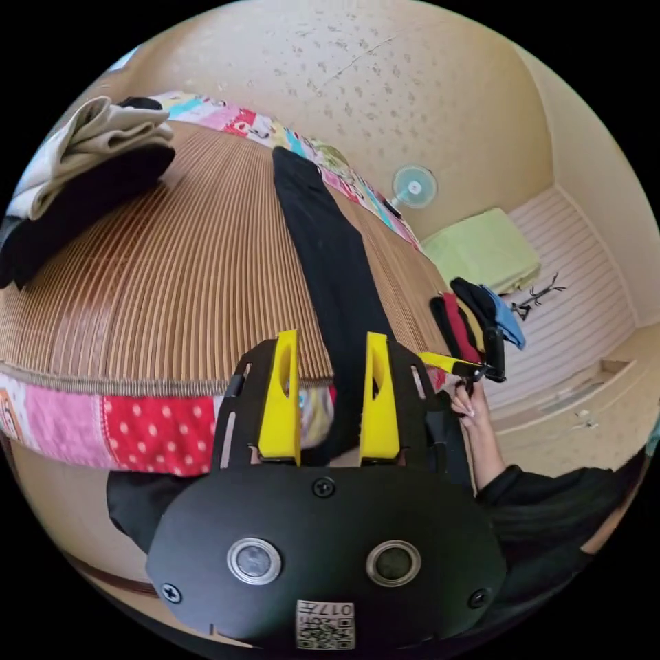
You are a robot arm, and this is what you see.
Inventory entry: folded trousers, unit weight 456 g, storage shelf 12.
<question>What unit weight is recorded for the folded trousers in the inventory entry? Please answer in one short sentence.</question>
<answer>The recorded unit weight is 456 g.</answer>
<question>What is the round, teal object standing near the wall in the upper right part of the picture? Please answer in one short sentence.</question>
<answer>It is an electric fan.</answer>
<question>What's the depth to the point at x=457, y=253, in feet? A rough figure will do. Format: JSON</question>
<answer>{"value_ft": 7}</answer>
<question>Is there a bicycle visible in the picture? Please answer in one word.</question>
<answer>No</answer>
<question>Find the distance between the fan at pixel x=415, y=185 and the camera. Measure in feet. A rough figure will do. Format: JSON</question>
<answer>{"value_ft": 4}</answer>
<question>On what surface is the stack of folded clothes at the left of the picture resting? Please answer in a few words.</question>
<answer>On the brown ribbed mat.</answer>
